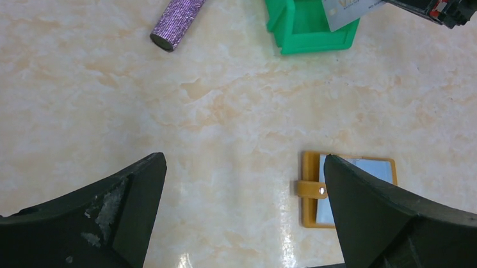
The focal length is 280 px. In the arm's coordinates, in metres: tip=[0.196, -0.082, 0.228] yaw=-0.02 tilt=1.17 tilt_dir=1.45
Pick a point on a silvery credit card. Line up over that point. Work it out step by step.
Silvery credit card: at (350, 1)
Spot straight below the gripper: (200, 188)
Gap right in the picture ≈ 0.176 m
Gap up in the picture ≈ 0.241 m
Picture right, in the arm's axes = (cos(yaw), sin(yaw)) = (cos(-0.02), sin(-0.02)) = (1.000, -0.020)
Picture up, in the arm's axes = (-sin(yaw), cos(yaw)) = (0.020, 1.000)
Move = gap right × picture right + gap up × picture up = 0.176 × (1.000, -0.020) + 0.241 × (0.020, 1.000) = (0.181, 0.237) m
Target = tip + move = (0.196, -0.082) + (0.181, 0.237) = (0.377, 0.155) m
Distance to move = √(0.181² + 0.237²) = 0.298 m
Lined up before the move (within 0.02 m)? 0.298 ≥ 0.02, so no
